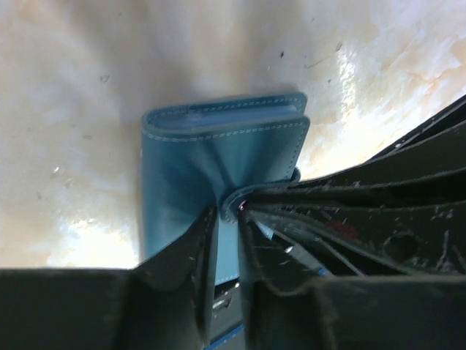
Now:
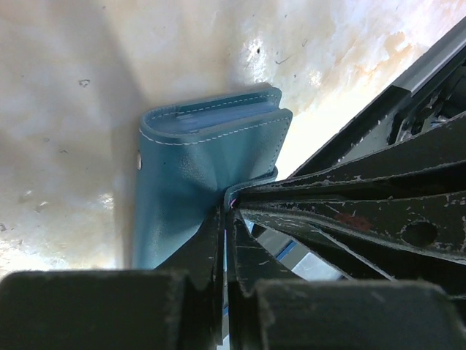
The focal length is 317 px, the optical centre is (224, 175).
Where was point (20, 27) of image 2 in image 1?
[49, 31]
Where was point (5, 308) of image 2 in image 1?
on the gripper
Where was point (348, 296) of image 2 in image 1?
on the gripper
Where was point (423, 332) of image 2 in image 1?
on the gripper
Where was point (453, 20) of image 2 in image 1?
out of view
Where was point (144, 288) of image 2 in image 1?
on the gripper
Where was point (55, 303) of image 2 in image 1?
on the gripper
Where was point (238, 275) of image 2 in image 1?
on the gripper
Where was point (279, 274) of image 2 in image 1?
on the gripper
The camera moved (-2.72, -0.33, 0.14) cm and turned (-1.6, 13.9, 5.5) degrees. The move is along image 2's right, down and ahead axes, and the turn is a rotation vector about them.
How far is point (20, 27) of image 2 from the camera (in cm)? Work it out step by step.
Match in image 1: (49, 31)
Lens distortion: small
With the camera's turn undone = (49, 31) rotated by (1.6, -13.9, -5.5) degrees = (-91, 15)
Shift in x = -91 - 20 = -111 px
Pixels from centre = -91 - 224 = -315 px
Depth = (focal length · move right - pixels from centre · move ahead) / shift = (317 · (-2.72) - (-315) · 0.14) / (-111) = (-862.24 - (-44.1)) / (-111) = -818.14 / (-111) = 7.4 cm
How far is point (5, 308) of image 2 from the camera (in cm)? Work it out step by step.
Match in image 1: it moves with the camera, so can't triangulate
Estimated depth ≈ 3.2 cm
